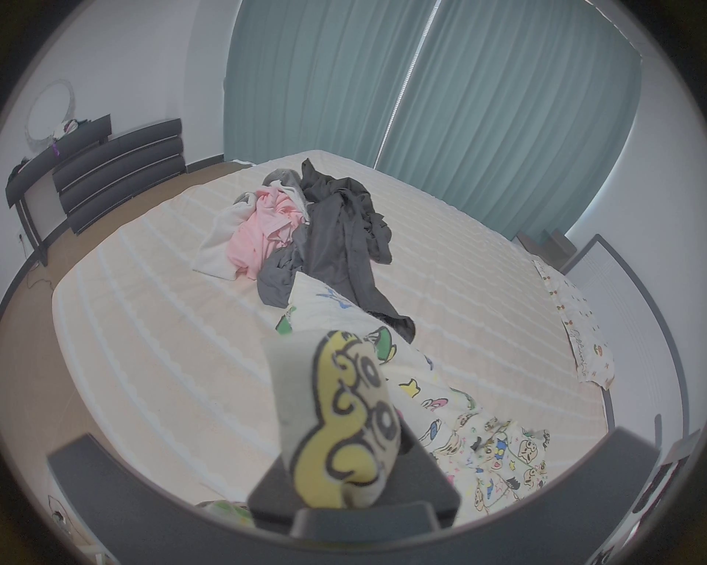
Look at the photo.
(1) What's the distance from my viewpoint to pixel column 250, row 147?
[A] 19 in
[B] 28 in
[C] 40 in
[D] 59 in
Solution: D
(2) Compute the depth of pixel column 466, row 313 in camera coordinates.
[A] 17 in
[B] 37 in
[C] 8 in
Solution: A
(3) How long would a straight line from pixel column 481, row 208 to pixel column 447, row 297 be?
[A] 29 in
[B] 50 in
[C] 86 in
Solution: B
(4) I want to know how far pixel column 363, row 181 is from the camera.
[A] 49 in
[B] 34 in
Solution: B
